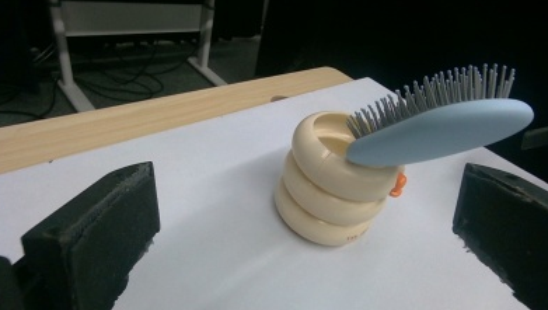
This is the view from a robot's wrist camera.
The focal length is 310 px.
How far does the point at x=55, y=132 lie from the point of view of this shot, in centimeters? Looks like 35 cm.
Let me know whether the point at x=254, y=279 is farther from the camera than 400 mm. no
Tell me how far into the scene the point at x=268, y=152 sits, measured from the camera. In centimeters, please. Somewhere near 38 cm.
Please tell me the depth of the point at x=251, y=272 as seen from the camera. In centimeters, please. I'd say 26 cm.
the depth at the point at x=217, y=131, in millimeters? Around 389 mm.
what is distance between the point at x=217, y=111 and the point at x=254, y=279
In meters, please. ~0.28 m
